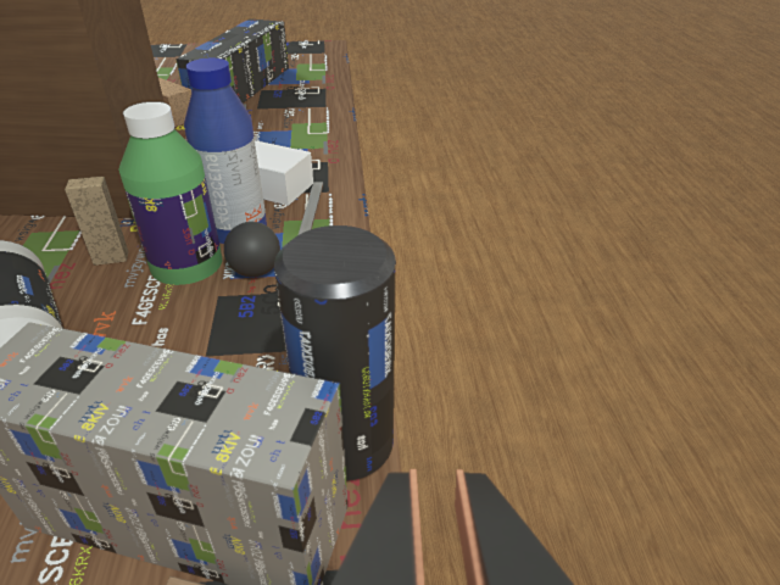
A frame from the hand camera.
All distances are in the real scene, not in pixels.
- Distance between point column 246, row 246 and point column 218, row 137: 8.5cm
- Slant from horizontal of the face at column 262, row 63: 90 deg
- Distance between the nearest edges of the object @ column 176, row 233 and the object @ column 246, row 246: 0.9cm
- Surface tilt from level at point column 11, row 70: 90 deg
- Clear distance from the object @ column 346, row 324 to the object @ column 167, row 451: 1.1cm
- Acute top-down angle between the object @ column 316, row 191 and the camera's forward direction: 2 deg
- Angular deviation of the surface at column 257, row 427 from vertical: 90 deg
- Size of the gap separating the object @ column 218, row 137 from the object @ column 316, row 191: 3.0cm
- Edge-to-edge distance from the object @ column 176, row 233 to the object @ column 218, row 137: 0.7cm
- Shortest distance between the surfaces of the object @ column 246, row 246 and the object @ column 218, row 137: 2.2cm
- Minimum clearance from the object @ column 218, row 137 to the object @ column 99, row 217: 6.5cm
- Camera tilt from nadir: 51 deg
